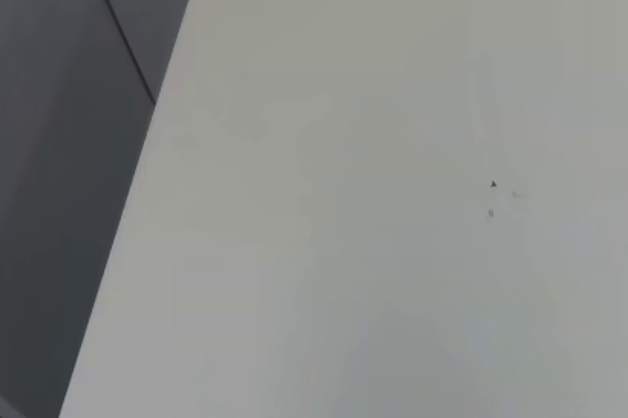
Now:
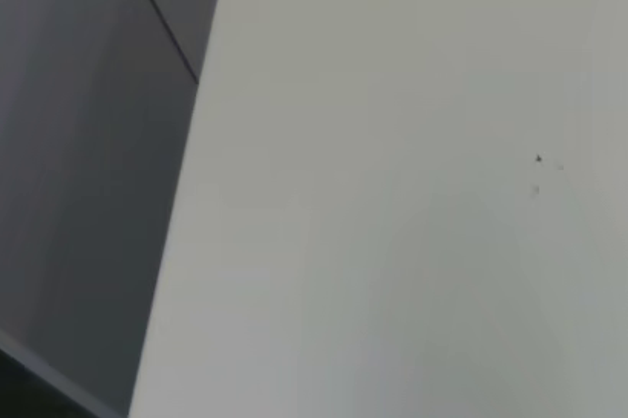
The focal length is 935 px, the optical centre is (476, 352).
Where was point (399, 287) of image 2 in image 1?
[348, 298]
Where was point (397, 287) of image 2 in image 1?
[346, 298]
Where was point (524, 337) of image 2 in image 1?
[472, 354]
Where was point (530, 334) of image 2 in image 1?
[478, 351]
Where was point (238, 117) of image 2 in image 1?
[194, 124]
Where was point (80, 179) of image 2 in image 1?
[25, 190]
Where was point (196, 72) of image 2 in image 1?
[153, 96]
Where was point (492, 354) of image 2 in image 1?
[439, 369]
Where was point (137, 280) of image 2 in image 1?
[76, 298]
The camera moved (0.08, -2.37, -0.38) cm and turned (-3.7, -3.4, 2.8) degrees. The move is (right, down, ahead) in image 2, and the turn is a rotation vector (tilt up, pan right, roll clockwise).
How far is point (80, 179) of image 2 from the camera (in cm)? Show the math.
In image 1: (25, 190)
Lens distortion: too large to triangulate
Depth ≈ 87.6 cm
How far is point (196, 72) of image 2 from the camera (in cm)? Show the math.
In image 1: (153, 96)
Lens distortion: small
Without the rotation = (153, 96) rotated by (3.7, 3.4, -2.8) degrees = (195, 50)
Disparity in y = 50 − 72 = -22 px
Pixels from centre = 50 − 352 = -302 px
Depth = (focal length × move down − pixels from centre × move ahead) ÷ disparity = (935 × (-2.37) − (-302) × (-0.38)) ÷ (-22) = (-2215.95 − 114.76) ÷ (-22) = -2330.71 ÷ (-22) = 105.9 cm
